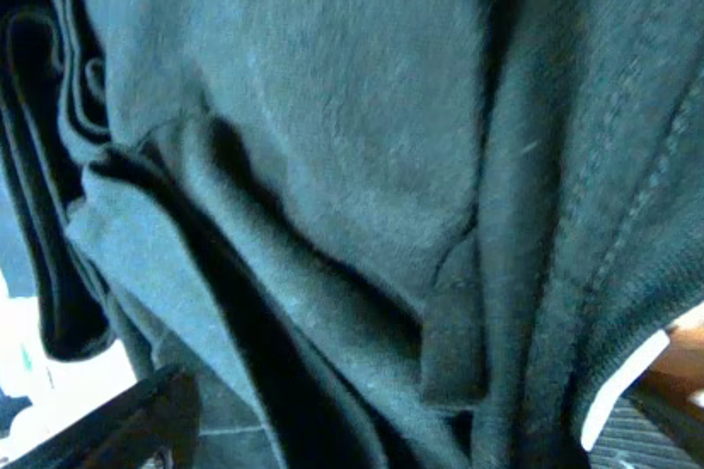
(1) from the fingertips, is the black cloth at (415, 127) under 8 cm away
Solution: yes
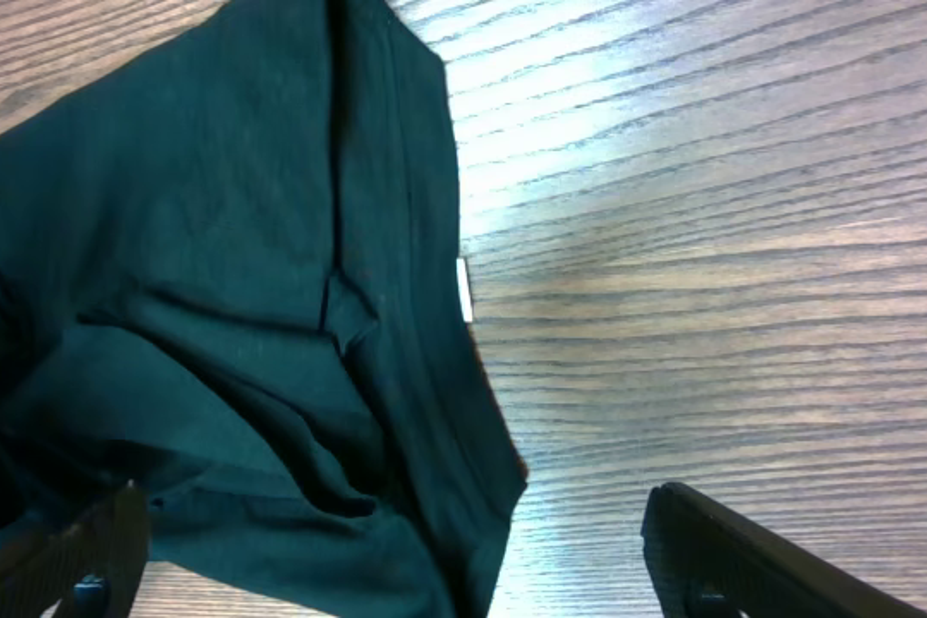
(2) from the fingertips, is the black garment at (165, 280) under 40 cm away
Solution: yes
